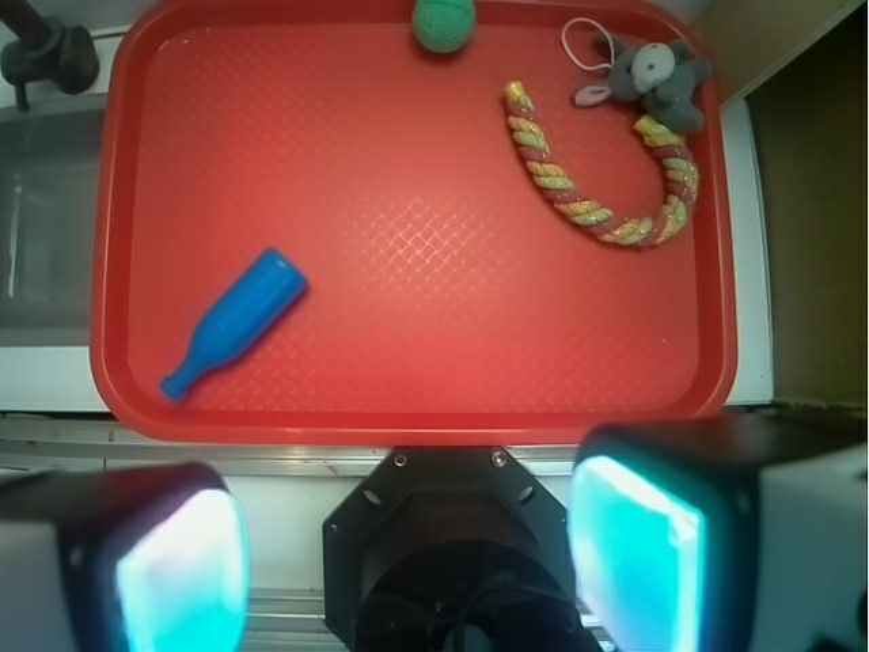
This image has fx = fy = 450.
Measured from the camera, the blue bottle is 0.270 meters away.
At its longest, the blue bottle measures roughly 0.116 meters.
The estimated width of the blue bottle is 0.033 meters.
